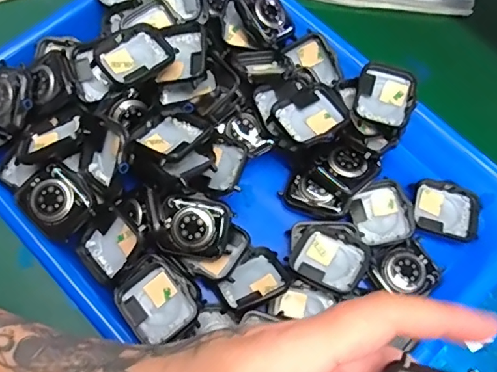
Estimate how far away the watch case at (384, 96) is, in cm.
31.7
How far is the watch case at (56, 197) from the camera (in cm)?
28.5
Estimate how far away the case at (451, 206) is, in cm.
32.0
